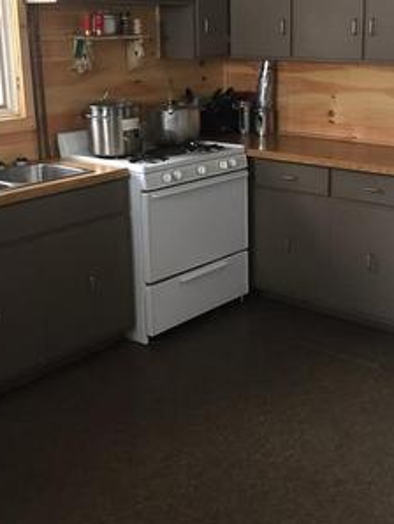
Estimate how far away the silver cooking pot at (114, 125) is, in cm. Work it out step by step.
Edges: (110, 99), (110, 159)
Physical size ≈ 30.0 cm
Apparent size = 159 - 99 = 60 px
Focal length ≈ 730 px
Depth = focal length · physical size / apparent size = 730 · 30.0 / 60 = 365.0 cm
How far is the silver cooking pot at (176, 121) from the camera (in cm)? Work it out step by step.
Edges: (146, 123), (200, 123)
Physical size ≈ 30.1 cm
Apparent size = 200 - 146 = 54 px
Depth = focal length · physical size / apparent size = 730 · 30.1 / 54 = 406.9 cm
